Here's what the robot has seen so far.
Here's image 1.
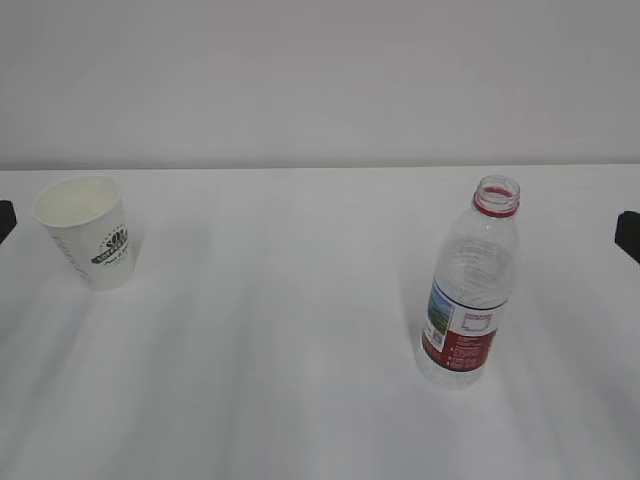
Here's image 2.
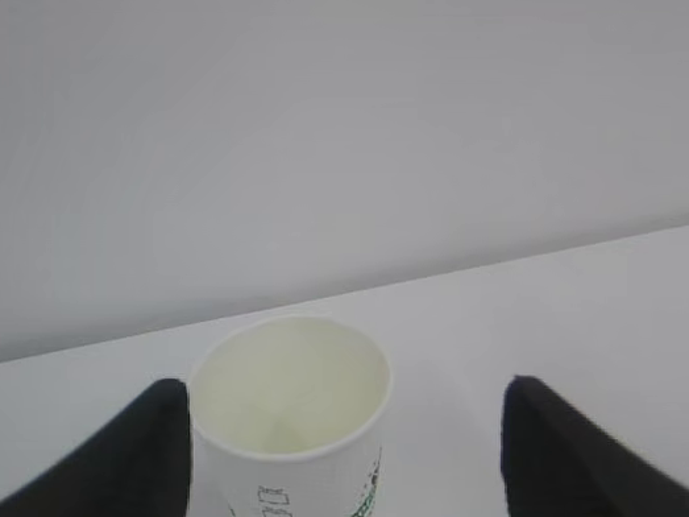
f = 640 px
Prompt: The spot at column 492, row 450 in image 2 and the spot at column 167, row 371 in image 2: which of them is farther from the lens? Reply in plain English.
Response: Between the spot at column 492, row 450 in image 2 and the spot at column 167, row 371 in image 2, the more distant from the lens is the spot at column 167, row 371 in image 2.

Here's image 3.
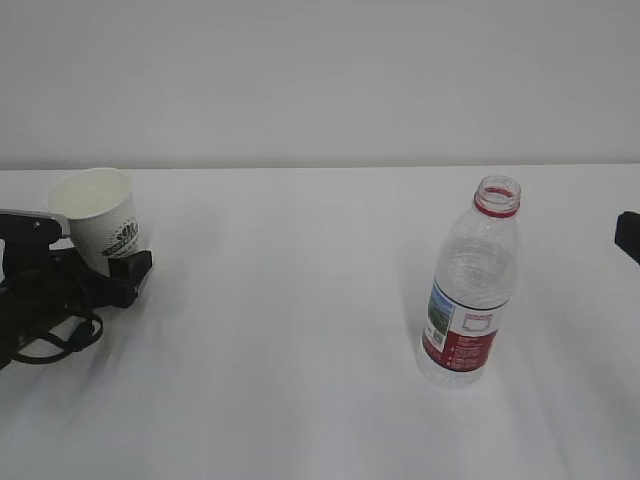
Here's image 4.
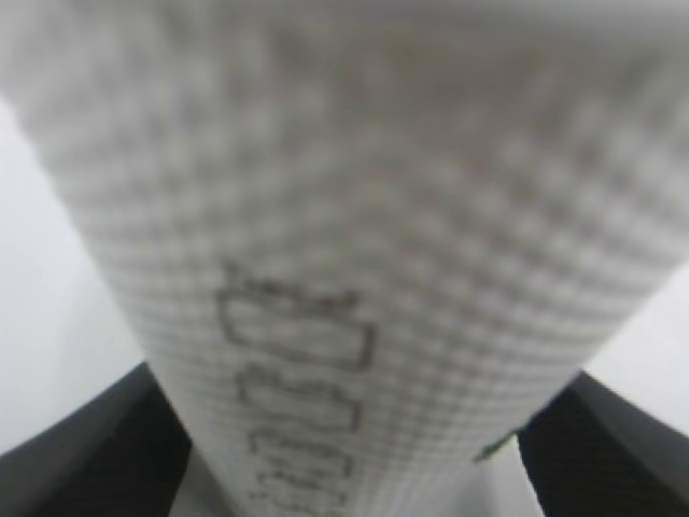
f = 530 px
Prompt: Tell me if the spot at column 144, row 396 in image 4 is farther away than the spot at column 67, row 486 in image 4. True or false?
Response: true

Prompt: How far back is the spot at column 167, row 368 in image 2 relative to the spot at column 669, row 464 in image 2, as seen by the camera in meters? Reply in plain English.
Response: The depth of the spot at column 167, row 368 in image 2 exceeds that of the spot at column 669, row 464 in image 2 by 0.113 meters.

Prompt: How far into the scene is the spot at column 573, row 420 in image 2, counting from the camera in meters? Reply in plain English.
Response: The camera sees the spot at column 573, row 420 in image 2 at a depth of 0.097 meters.

